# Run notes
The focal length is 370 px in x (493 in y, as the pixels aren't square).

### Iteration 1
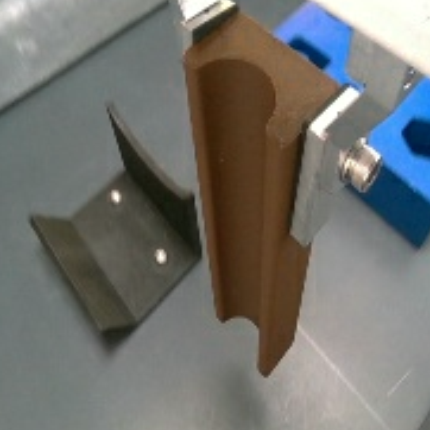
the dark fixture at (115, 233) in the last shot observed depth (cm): 36.8

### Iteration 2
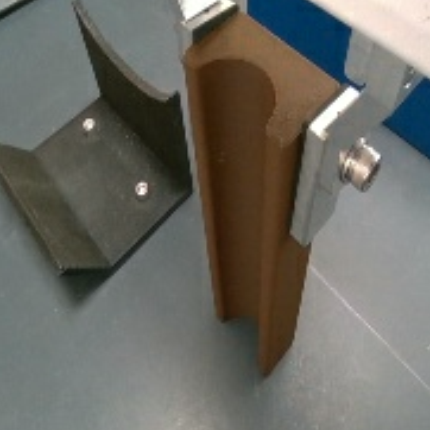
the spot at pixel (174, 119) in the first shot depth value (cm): 44.6
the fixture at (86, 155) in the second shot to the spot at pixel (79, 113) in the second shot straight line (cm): 4.1
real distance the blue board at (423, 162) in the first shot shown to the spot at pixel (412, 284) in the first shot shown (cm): 8.3
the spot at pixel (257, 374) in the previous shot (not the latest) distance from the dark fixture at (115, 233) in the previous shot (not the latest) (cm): 17.1
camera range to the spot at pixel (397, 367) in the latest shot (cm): 22.2
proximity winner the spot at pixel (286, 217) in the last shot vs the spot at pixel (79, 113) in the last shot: spot at pixel (286, 217) in the last shot
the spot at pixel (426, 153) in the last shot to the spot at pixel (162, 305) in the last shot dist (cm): 22.6
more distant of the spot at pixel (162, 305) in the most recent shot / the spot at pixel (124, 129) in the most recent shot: spot at pixel (124, 129) in the most recent shot
